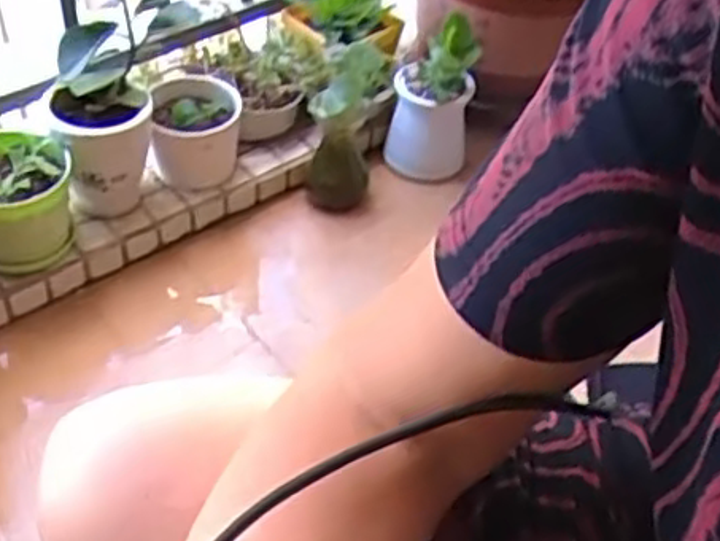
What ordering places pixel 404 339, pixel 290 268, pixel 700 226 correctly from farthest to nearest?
pixel 290 268
pixel 404 339
pixel 700 226

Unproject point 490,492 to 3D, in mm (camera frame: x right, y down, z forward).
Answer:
(59, 100, 414)

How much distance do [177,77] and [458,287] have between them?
0.97 m

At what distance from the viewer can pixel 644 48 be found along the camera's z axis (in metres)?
0.27

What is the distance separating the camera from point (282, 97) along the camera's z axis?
122.5 centimetres

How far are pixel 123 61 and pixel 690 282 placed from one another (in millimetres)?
959

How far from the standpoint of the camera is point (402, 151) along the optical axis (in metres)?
1.31

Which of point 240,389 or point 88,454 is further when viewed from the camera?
point 240,389

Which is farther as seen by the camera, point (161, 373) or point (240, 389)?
point (161, 373)

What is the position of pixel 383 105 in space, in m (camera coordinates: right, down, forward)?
(0.032, -0.224, 1.256)

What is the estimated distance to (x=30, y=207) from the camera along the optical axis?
0.96 m

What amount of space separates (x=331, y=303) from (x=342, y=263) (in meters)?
0.06

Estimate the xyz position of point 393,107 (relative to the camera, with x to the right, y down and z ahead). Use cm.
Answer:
(4.5, -22.3, 126.5)

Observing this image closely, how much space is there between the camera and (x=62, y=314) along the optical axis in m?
1.07

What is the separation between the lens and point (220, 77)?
120.3 centimetres

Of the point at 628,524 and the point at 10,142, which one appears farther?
the point at 10,142

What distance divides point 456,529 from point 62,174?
0.72 m

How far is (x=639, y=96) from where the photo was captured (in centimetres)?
27.1

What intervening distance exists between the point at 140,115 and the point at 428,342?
780mm

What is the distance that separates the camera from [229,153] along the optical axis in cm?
118.7

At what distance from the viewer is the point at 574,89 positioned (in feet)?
0.94

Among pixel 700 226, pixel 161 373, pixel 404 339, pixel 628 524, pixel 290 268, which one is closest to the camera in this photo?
pixel 700 226

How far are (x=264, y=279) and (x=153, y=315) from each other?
15.0 cm
